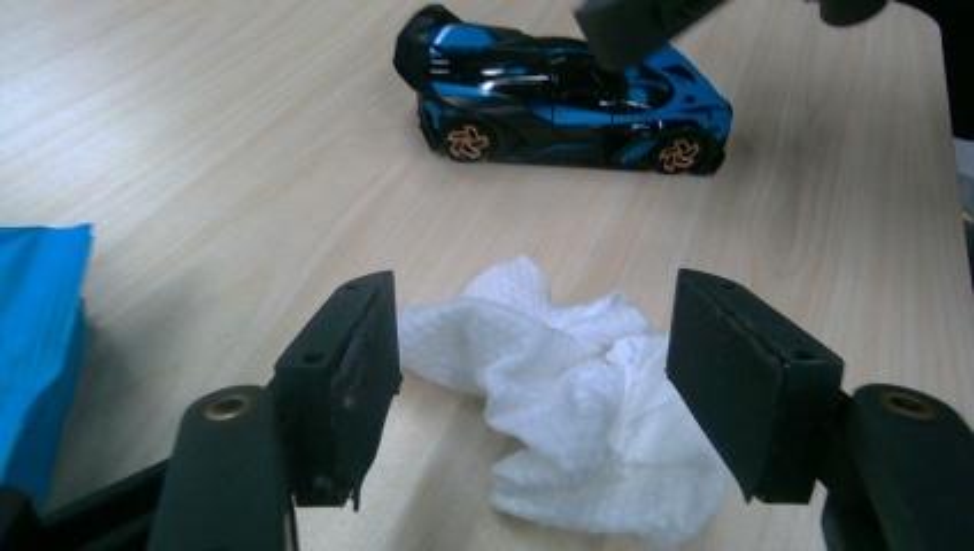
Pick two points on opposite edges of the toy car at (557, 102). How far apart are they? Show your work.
Actual size ≈ 13.8 cm
Endpoints: (400, 74), (726, 133)
Size in pixels = sqrt((726 - 400)^2 + (133 - 74)^2) = 331 px
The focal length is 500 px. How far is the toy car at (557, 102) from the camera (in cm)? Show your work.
Distance = focal length * actual size / size in pixels = 500 * 13.8 / 331 = 20.8 cm
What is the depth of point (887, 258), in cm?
20.4
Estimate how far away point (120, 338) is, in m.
0.155
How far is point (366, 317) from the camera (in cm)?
8.0
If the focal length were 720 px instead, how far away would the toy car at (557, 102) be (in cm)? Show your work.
Distance = focal length * actual size / size in pixels = 720 * 13.8 / 331 = 30.0 cm
